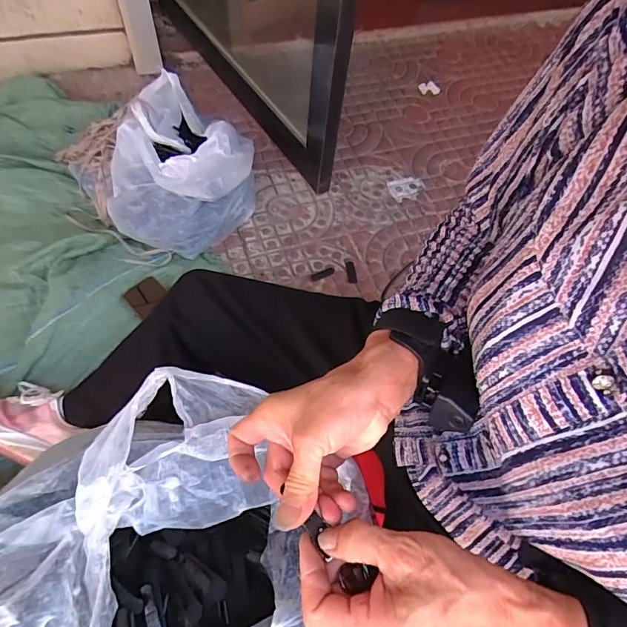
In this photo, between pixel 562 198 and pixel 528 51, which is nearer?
pixel 562 198

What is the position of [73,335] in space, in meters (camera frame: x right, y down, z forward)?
(-0.465, 0.042, 0.836)

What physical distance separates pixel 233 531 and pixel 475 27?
2177mm

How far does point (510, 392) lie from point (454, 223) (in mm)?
179

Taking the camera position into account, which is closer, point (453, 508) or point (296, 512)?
point (296, 512)

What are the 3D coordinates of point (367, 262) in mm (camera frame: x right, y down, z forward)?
(128, -121, 1031)

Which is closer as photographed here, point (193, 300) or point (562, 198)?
point (562, 198)

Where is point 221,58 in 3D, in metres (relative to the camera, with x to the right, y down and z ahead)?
(-0.256, -0.705, 1.195)

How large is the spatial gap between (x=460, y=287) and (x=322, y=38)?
0.802 meters

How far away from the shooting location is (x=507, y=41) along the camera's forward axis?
1739 millimetres

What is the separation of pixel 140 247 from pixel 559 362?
0.921 m

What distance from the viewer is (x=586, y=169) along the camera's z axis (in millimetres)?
205

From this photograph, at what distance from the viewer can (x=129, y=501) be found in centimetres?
40.2

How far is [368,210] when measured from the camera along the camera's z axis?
3.702 ft

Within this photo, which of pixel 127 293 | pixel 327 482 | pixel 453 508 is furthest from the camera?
pixel 127 293

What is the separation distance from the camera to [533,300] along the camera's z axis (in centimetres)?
22.6

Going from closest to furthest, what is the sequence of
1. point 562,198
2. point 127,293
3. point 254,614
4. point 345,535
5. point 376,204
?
point 562,198 → point 345,535 → point 254,614 → point 127,293 → point 376,204

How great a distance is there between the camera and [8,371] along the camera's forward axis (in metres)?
0.798

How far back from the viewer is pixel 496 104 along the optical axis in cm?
147.8

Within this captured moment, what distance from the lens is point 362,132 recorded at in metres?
1.338

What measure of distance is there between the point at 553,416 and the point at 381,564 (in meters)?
0.127

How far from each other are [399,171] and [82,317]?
2.958ft

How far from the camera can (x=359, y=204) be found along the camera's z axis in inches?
44.83
